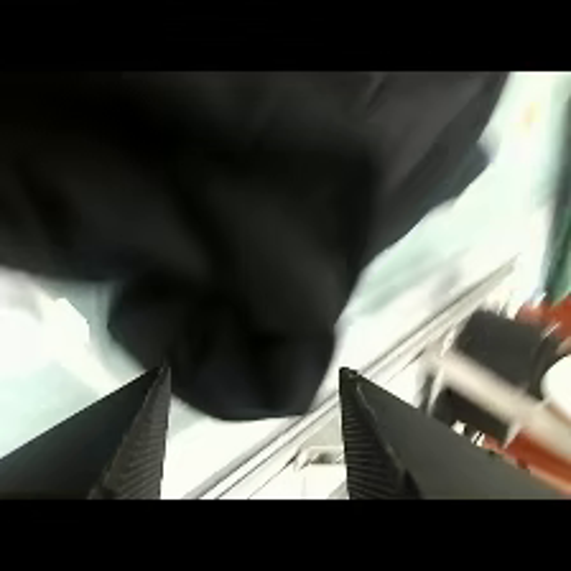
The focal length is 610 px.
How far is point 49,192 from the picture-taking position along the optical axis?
207mm

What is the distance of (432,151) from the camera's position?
15.91 inches

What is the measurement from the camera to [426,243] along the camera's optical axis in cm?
48.7

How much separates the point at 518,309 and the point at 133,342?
0.661m

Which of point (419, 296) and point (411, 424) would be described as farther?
point (419, 296)

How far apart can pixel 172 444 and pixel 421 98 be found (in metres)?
0.249

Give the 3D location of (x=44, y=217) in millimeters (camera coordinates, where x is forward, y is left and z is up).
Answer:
(210, 76, 27)

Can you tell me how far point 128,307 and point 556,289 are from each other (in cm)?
77.9

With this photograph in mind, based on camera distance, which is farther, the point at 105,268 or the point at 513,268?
the point at 513,268

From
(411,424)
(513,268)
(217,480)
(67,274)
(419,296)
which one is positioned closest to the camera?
(411,424)

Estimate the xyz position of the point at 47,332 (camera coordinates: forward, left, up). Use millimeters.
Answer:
(229, 82, -14)

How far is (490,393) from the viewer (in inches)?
21.16

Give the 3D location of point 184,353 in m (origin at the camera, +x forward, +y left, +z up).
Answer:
(0.277, 0.037, -0.026)

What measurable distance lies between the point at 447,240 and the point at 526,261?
279 mm

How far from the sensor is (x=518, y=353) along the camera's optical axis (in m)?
0.577

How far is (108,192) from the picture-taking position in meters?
0.222

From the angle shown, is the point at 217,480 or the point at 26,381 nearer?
the point at 26,381

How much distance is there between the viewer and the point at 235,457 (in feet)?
1.206

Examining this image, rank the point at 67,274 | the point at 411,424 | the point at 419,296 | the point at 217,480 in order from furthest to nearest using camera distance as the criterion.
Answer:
the point at 419,296 > the point at 217,480 > the point at 67,274 > the point at 411,424

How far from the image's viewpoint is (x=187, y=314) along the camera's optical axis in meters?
0.272

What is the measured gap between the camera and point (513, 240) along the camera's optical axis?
0.674m

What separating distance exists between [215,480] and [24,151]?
0.230 metres

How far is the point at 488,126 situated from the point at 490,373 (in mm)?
231
